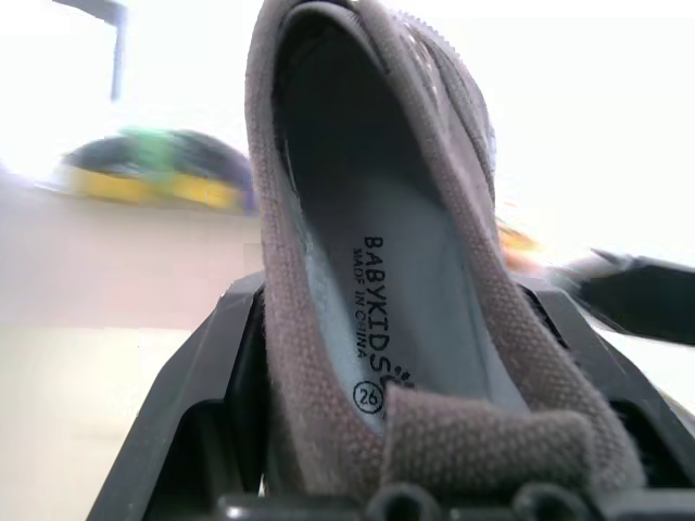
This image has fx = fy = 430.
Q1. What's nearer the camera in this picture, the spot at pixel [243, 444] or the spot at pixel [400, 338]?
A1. The spot at pixel [243, 444], it seems.

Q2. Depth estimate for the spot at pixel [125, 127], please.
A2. Roughly 40.1 centimetres from the viewpoint.

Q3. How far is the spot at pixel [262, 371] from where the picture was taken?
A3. Approximately 7.0 centimetres.

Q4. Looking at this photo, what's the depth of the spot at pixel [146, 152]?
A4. Its depth is about 41.1 centimetres.

